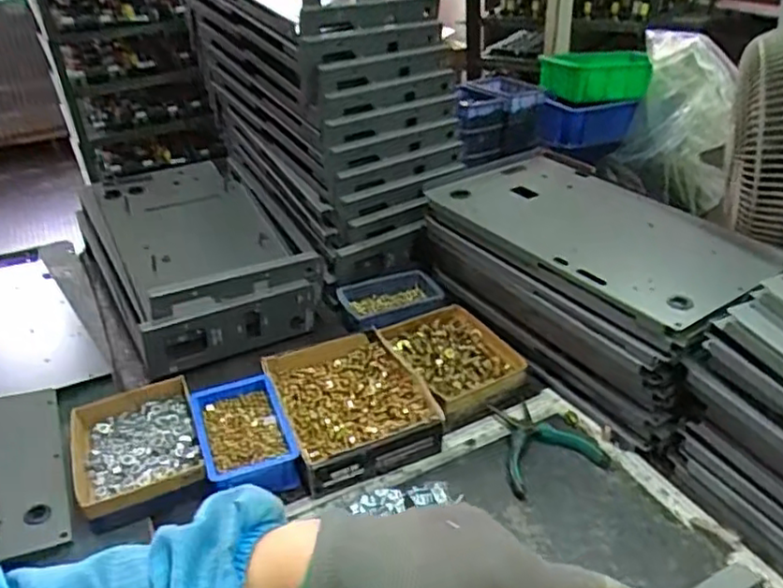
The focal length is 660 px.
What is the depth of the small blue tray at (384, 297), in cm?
100.3
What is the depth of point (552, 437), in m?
0.777
